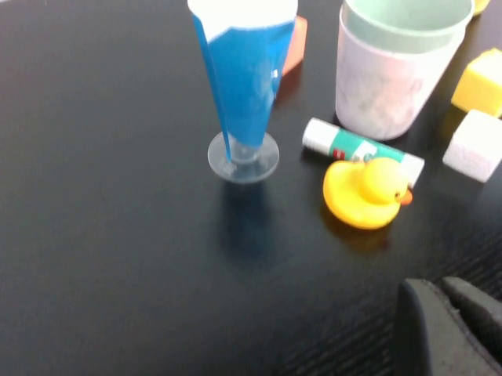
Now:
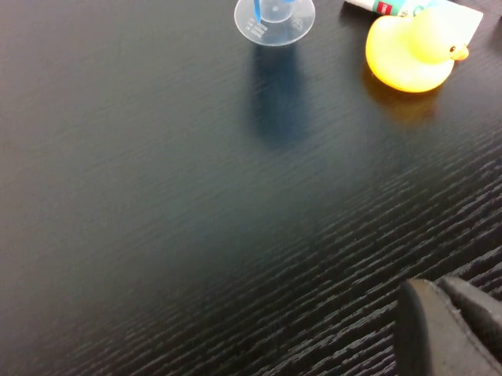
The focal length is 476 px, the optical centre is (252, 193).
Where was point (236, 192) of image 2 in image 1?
[204, 319]
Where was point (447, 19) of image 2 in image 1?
[391, 170]
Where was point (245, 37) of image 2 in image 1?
[217, 174]
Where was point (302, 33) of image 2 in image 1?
[268, 171]
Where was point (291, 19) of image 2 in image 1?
[258, 160]
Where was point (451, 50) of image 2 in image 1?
[396, 195]
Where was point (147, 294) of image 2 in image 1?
out of view
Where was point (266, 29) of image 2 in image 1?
[235, 168]
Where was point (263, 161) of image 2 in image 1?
[230, 289]
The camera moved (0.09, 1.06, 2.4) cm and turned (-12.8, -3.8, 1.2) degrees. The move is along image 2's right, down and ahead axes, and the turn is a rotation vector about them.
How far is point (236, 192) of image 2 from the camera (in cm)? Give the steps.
Match in image 1: (204, 319)
Lens distortion: small
Without the rotation = (204, 319) rotated by (12.8, 3.8, -1.2) degrees = (238, 210)
Shift in y = 210 - 192 = 18 px
Pixels from centre = 210 - 193 = 17 px
Depth = (focal length × move down - pixels from centre × move ahead) / shift = (476 × 1.06 - 17 × 2.4) / 18 = (504.56 - 40.8) / 18 = 463.76 / 18 = 25.8 cm
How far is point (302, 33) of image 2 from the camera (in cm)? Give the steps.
Match in image 1: (268, 171)
Lens distortion: small
Without the rotation = (268, 171) rotated by (12.8, 3.8, -1.2) degrees = (299, 60)
Shift in y = 60 - 33 = 27 px
Pixels from centre = 60 - 193 = -133 px
Depth = (focal length × move down - pixels from centre × move ahead) / shift = (476 × 1.06 - (-133) × 2.4) / 27 = (504.56 - (-319.2)) / 27 = 823.76 / 27 = 30.5 cm
